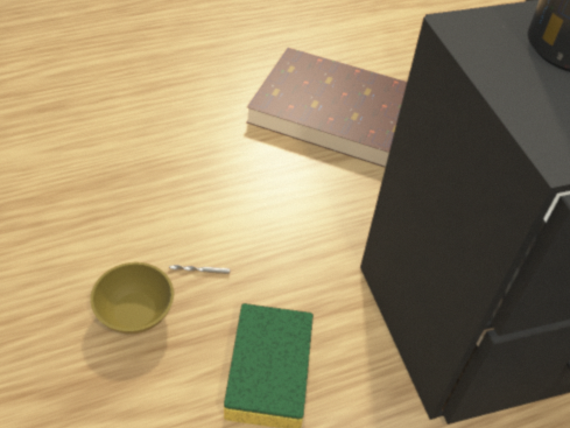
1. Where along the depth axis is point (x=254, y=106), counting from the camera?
89.9 centimetres
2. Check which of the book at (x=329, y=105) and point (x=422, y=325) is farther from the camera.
the book at (x=329, y=105)
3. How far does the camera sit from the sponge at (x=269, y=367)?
65.1 centimetres
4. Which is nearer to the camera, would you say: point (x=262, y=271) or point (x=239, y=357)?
point (x=239, y=357)
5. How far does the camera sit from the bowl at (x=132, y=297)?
72.2 centimetres
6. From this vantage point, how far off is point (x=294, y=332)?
67.8 centimetres
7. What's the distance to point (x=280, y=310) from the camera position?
69.3 centimetres
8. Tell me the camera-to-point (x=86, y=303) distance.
71.8 centimetres
